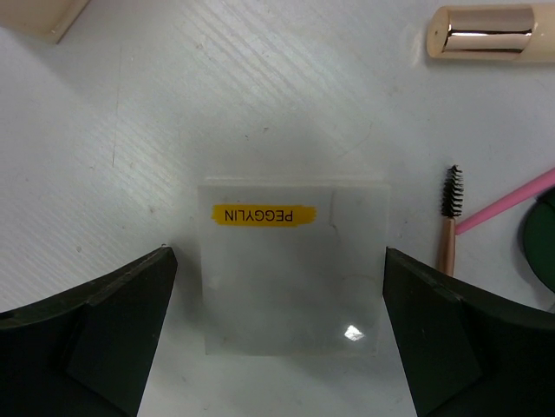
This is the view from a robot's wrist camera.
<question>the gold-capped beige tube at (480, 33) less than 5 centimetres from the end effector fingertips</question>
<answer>No.</answer>
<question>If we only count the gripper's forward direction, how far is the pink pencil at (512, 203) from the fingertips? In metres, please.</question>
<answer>0.012 metres.</answer>
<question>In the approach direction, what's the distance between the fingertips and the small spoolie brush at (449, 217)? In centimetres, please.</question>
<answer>0.9 centimetres.</answer>
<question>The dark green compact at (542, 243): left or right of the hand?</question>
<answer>Right.</answer>
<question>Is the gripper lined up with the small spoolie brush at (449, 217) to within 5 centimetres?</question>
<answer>No.</answer>
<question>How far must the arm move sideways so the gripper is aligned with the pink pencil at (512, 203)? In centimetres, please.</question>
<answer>Right by 9.9 centimetres.</answer>
